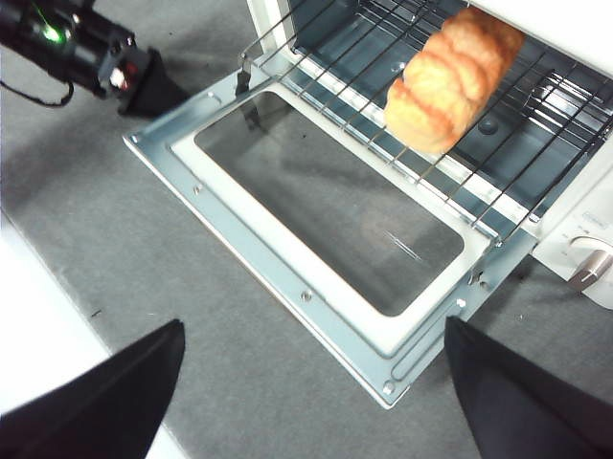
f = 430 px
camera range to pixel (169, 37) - 51 cm.
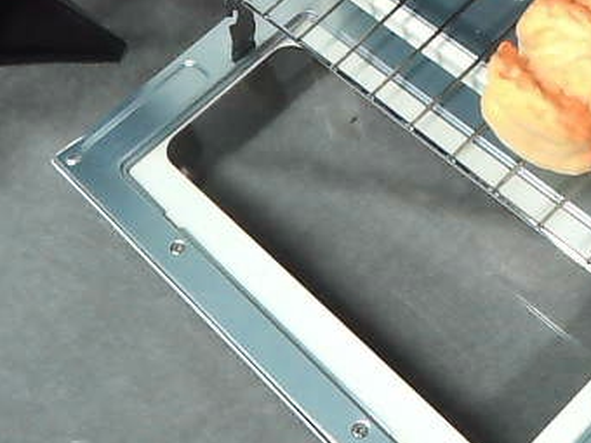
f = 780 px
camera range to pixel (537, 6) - 29 cm.
